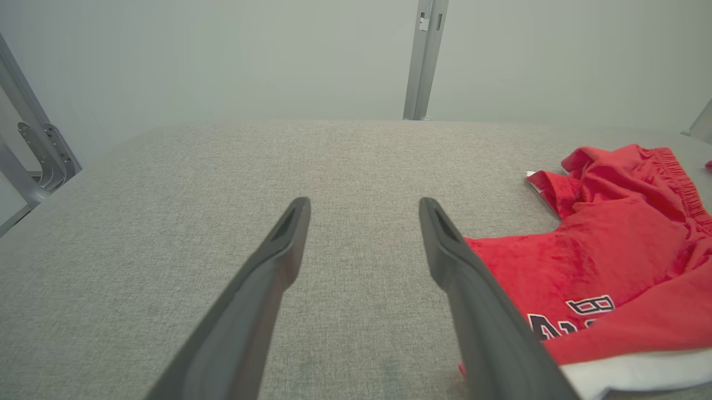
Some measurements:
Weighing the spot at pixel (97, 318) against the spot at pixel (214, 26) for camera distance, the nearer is the spot at pixel (97, 318).
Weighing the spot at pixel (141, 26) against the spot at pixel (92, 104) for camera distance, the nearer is the spot at pixel (141, 26).
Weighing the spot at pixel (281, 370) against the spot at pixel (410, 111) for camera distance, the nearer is the spot at pixel (281, 370).
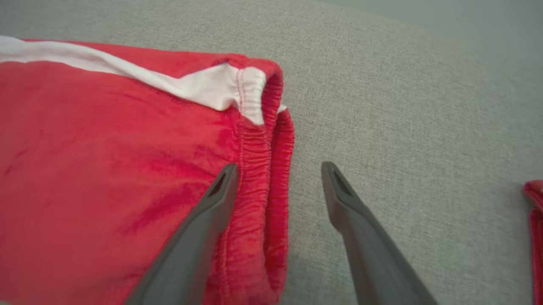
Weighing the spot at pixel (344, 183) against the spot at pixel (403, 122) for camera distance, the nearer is the spot at pixel (344, 183).
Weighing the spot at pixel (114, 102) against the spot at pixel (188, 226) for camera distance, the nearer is the spot at pixel (188, 226).
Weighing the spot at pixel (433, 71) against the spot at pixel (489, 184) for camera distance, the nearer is the spot at pixel (489, 184).
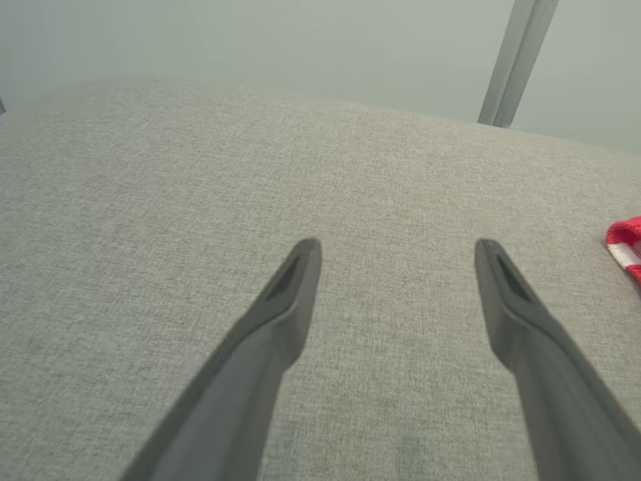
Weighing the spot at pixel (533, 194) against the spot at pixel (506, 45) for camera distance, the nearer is the spot at pixel (533, 194).
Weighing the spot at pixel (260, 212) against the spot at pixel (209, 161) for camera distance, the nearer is the spot at pixel (260, 212).
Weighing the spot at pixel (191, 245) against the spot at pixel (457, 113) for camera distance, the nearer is the spot at pixel (191, 245).
